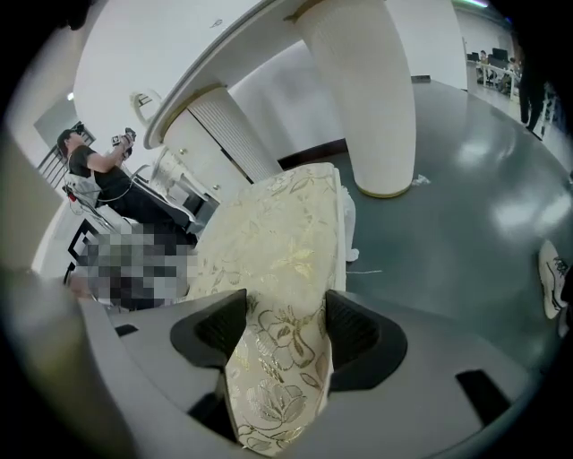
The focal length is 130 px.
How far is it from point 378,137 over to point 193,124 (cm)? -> Somewhere around 67.9 cm.
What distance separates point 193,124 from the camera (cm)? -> Approximately 39.3 cm.
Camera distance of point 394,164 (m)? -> Depth: 0.396 m.
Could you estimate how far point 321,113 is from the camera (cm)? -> Close to 68.9 cm.
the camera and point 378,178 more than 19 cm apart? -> Yes
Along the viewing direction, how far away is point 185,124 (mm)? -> Roughly 380 mm.
